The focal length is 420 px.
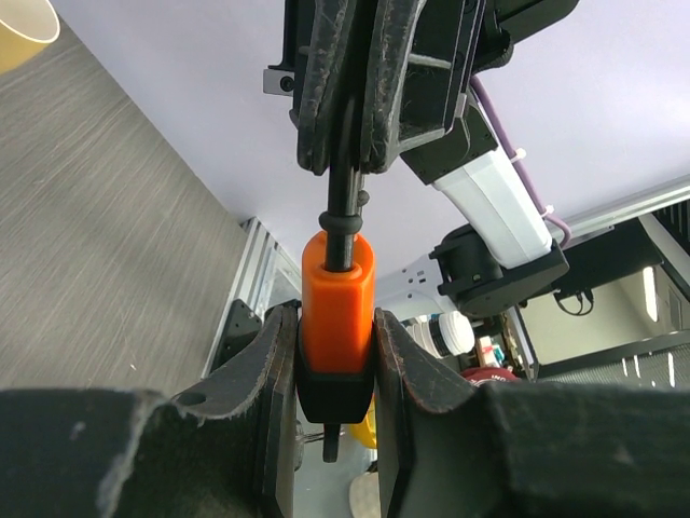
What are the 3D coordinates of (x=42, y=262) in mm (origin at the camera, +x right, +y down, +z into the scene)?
(-308, 2, 425)

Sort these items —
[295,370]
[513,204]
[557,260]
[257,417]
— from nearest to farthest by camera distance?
[257,417]
[295,370]
[513,204]
[557,260]

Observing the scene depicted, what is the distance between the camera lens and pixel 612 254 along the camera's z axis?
882 millimetres

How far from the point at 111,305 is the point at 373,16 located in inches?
19.17

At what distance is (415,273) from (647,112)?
1.631ft

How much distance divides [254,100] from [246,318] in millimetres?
353

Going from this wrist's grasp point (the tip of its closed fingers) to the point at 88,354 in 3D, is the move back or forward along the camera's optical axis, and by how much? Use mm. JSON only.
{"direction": "forward", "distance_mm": 285}

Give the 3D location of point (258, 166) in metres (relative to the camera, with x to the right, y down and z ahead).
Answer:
(-0.160, -0.172, 0.770)

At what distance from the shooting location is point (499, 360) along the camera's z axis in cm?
314.2

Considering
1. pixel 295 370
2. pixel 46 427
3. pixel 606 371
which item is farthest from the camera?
pixel 606 371

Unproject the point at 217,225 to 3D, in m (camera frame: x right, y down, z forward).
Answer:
(-0.220, -0.062, 0.723)

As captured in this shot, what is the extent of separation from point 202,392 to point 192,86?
27.52 inches

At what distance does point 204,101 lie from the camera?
68.3 centimetres

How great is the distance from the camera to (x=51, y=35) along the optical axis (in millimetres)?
409

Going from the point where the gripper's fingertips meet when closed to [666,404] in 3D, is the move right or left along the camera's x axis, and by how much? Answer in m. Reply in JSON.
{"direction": "right", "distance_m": 0.029}

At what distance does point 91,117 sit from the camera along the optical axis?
55.0 centimetres

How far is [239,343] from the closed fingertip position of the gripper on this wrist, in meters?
0.495

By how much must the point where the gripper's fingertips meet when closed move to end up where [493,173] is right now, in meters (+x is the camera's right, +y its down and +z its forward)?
(0.121, -0.088, 0.188)

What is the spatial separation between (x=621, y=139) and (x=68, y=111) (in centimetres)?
82.9

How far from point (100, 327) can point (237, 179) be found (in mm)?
405

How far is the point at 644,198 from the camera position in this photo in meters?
0.772

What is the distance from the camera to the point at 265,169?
2.539ft

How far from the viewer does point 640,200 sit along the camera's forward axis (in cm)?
77.3

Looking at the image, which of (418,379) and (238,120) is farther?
(238,120)

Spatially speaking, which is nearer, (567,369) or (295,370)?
(295,370)

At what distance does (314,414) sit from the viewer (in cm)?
12.1

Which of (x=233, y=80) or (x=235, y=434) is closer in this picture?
(x=235, y=434)
